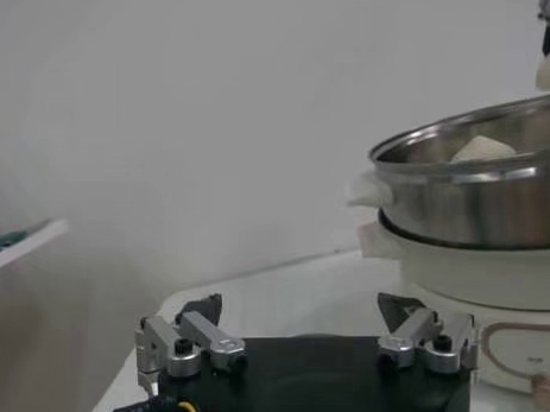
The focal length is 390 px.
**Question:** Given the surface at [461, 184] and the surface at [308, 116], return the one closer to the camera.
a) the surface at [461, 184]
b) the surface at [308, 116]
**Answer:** a) the surface at [461, 184]

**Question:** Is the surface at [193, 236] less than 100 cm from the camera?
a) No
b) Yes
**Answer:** b) Yes

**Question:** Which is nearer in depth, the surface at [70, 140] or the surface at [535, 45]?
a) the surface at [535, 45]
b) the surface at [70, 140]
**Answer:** a) the surface at [535, 45]

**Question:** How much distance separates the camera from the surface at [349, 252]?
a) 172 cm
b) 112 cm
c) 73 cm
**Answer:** c) 73 cm

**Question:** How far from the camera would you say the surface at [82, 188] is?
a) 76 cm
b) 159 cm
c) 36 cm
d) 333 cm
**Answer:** a) 76 cm

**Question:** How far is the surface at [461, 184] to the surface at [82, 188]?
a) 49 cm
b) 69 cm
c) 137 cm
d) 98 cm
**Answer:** b) 69 cm

